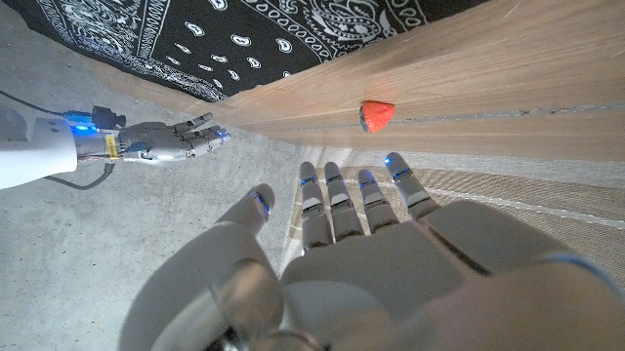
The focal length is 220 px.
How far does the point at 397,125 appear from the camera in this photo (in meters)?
0.412

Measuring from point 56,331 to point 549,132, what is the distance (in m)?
1.265

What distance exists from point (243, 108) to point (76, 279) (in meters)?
0.736

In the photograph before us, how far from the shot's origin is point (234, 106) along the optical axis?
1.807 ft

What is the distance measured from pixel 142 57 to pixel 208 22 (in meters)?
0.202

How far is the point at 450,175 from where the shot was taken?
544 millimetres

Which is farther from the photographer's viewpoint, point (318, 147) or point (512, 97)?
point (318, 147)

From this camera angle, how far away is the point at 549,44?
154mm

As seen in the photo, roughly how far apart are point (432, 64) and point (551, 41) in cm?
7.6

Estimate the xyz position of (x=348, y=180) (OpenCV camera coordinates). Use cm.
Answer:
(15.2, -0.1, 81.8)

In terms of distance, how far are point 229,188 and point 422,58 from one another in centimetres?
84.6

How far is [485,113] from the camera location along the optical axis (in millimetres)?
282

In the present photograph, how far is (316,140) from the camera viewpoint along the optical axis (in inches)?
32.52

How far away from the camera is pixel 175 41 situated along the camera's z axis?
0.260 m

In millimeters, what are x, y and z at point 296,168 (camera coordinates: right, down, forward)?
(-57, -59, 1087)

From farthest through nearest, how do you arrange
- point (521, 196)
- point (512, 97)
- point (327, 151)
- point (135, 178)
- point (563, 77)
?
point (327, 151)
point (135, 178)
point (521, 196)
point (512, 97)
point (563, 77)

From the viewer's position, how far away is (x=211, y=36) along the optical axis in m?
0.231

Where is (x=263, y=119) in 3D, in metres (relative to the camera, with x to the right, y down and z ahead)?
(-0.129, -0.164, 0.626)

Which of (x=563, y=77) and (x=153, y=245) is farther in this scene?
(x=153, y=245)

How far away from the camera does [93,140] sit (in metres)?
0.331

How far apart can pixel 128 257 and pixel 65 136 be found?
0.606 metres

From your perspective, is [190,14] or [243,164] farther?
[243,164]

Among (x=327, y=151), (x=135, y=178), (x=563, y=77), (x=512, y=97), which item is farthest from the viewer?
(x=327, y=151)
